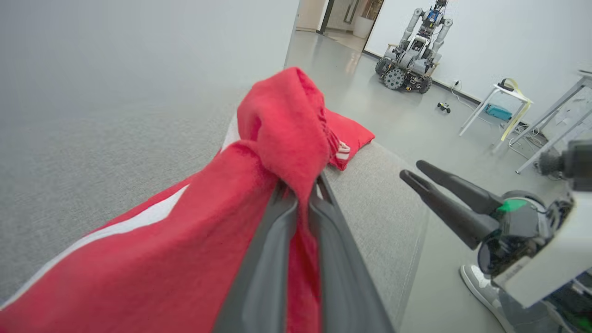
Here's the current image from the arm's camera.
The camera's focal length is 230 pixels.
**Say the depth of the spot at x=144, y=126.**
Close to 31.9 centimeters.

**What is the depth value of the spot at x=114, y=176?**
It's roughly 23.6 centimeters from the lens.

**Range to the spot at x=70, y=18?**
I'd estimate 43.2 centimeters.

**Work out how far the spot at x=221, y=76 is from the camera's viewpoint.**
Close to 81.5 centimeters.

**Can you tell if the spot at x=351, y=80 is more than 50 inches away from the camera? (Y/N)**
Y

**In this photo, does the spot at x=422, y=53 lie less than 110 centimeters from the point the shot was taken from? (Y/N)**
N

